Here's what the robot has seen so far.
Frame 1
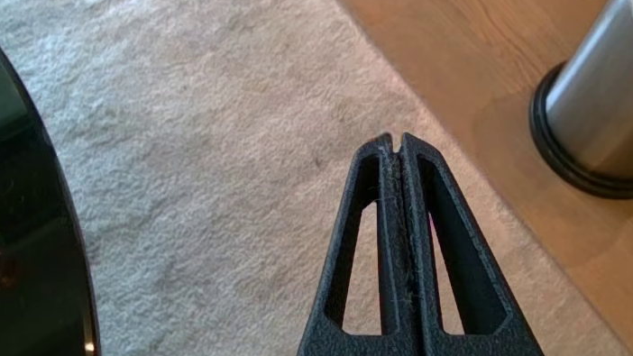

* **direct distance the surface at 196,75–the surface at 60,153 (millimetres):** 222
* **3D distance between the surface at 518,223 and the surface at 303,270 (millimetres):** 298
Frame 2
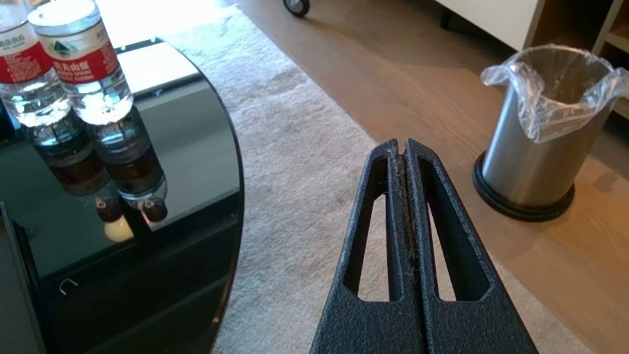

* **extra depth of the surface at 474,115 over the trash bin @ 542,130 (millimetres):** 512
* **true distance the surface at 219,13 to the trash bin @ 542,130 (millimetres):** 1241
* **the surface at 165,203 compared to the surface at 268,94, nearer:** surface at 165,203
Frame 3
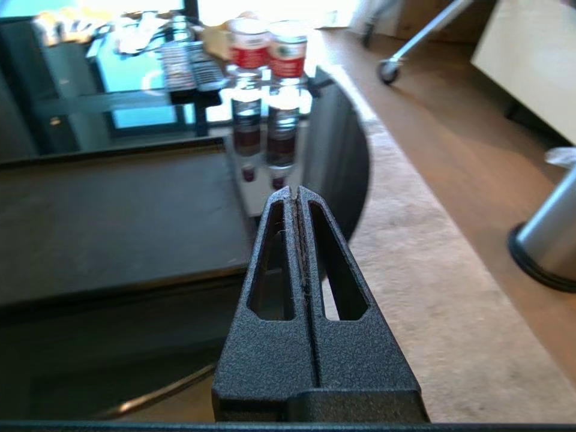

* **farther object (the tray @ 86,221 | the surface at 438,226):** surface at 438,226
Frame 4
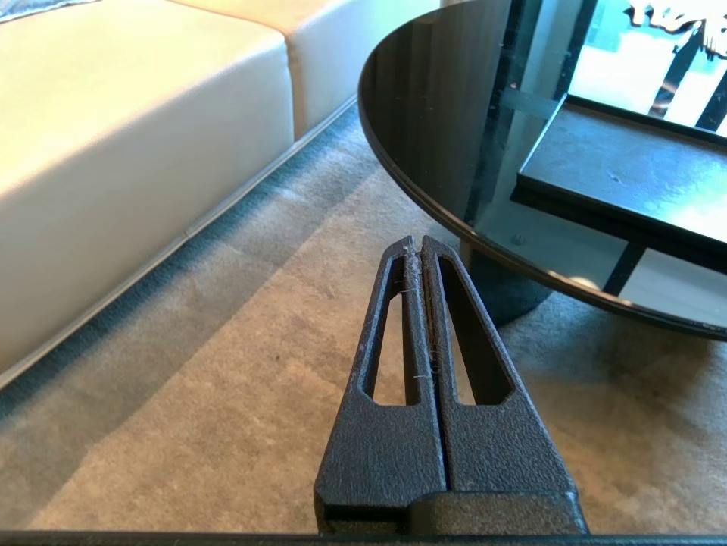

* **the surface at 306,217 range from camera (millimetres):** 1265
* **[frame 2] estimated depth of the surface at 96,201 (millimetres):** 493
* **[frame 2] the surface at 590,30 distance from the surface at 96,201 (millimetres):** 1299
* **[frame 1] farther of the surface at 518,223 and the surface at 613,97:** surface at 518,223
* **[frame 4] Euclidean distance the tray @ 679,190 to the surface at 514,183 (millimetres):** 203
